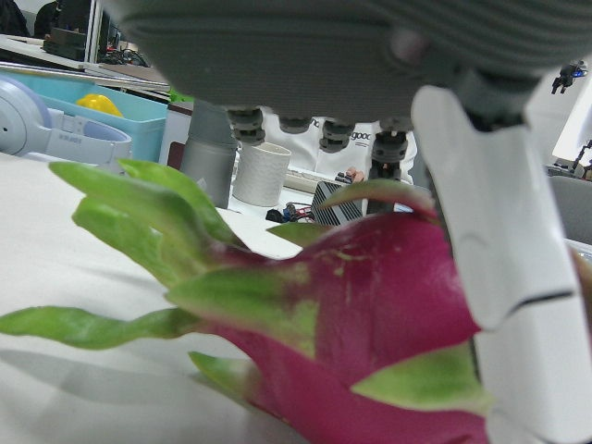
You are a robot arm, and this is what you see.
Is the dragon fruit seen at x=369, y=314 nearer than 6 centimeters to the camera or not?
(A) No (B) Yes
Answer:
A
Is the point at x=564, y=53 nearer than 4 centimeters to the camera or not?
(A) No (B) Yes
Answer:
A
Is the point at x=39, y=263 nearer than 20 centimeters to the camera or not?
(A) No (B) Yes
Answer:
A
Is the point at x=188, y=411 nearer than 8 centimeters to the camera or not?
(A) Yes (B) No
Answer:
B
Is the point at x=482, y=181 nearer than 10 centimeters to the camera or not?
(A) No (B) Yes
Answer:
B
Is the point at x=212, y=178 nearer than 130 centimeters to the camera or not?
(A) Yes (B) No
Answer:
A
